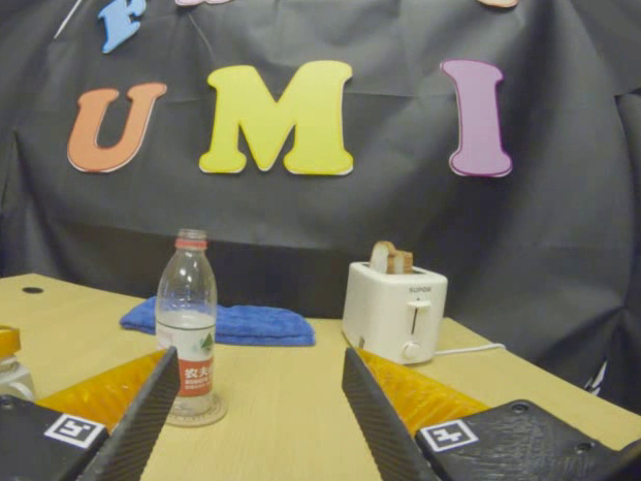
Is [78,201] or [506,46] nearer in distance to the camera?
[506,46]

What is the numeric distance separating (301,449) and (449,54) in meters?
0.878

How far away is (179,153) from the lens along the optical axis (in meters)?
0.746

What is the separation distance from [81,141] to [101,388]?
3.393 feet

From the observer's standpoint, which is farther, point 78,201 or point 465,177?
point 78,201

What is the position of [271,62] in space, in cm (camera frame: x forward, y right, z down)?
(71.4, -10.7, -50.2)

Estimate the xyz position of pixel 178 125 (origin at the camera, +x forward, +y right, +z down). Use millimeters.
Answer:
(750, -361, -334)

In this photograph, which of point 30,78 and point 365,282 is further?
point 30,78

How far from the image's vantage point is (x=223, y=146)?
72.9 cm

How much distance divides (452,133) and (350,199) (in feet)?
0.912

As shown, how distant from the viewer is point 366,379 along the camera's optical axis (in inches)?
4.88

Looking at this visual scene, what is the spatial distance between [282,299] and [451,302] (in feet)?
1.284

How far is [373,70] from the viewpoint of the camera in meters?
0.681

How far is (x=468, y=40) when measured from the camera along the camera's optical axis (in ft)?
2.044

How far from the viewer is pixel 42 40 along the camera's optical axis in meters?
0.749

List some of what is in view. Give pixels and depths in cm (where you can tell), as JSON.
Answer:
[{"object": "table", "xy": [285, 457], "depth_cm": 25.7}, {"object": "teapot", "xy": [1, 375]}]

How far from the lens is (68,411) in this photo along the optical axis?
71 mm

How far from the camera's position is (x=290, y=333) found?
59.3 centimetres
